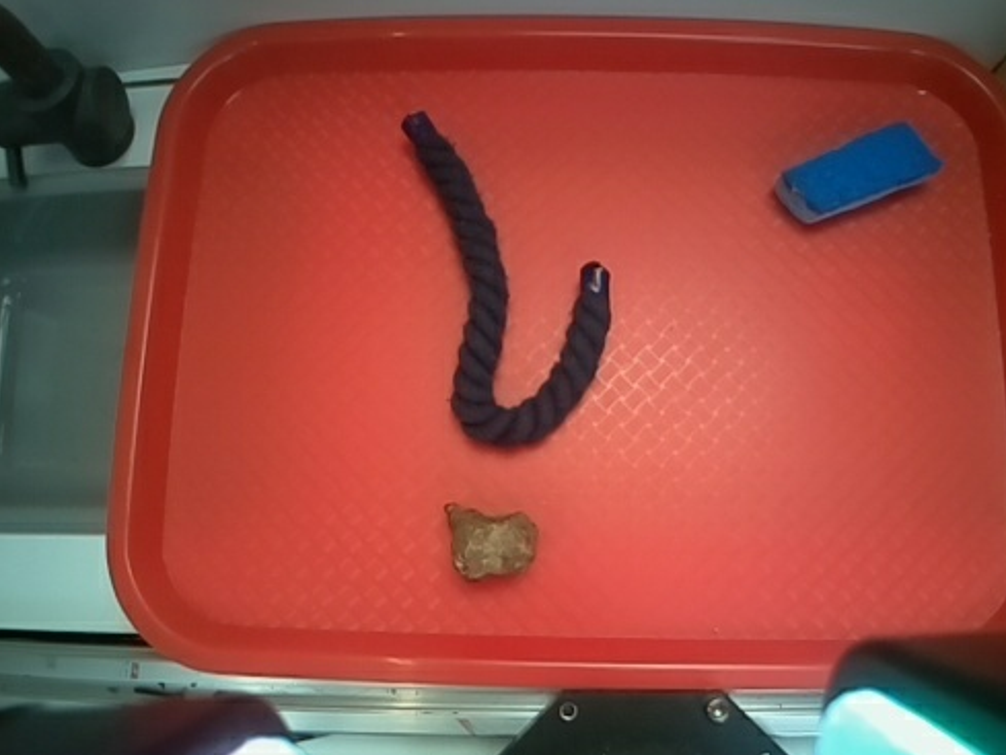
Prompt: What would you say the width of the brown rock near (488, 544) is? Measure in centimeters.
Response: 3.4

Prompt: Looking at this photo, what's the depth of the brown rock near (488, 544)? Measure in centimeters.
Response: 27.4

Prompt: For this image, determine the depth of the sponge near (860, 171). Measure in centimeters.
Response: 30.0

